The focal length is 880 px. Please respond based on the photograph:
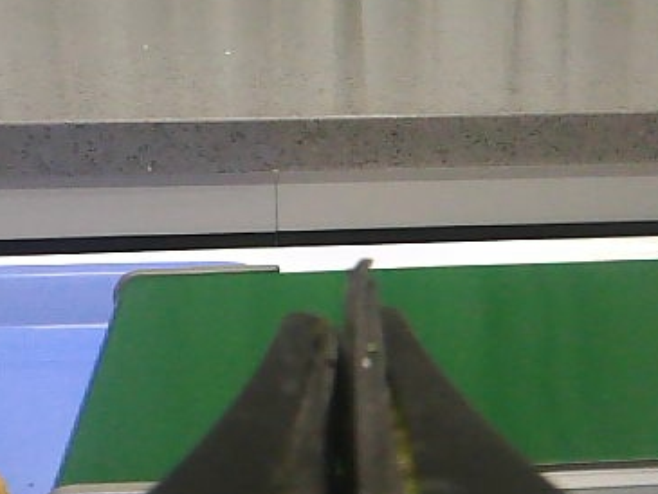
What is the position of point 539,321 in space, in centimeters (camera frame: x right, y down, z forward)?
(9.4, 3.3, 39.7)

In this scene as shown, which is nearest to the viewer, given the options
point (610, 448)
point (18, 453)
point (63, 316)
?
point (610, 448)

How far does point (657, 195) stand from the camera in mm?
631

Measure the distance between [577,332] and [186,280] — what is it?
0.602 ft

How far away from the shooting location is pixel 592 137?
1.966 feet

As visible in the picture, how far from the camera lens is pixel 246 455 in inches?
3.26

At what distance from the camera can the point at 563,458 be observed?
0.315m

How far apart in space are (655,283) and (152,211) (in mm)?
334

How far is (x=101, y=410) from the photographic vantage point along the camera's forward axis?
0.347 metres

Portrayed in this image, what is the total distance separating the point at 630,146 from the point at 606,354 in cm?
27.1

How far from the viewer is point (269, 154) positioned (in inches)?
23.23

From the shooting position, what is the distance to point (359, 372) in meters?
0.099

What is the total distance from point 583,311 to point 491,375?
0.071m

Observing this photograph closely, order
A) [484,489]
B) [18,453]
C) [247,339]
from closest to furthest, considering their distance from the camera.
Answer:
[484,489] → [247,339] → [18,453]

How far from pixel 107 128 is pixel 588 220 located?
34.3 centimetres

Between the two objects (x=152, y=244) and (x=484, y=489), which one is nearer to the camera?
(x=484, y=489)

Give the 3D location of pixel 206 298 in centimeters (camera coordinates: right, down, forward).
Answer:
(-5.8, 2.4, 42.0)

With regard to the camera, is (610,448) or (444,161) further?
(444,161)

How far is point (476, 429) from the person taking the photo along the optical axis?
0.284ft

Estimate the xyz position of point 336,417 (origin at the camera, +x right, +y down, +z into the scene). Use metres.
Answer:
(0.001, 0.019, 0.104)

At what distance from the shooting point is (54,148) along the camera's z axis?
0.579 m

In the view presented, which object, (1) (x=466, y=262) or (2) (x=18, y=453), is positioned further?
(1) (x=466, y=262)

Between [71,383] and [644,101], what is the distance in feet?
1.382
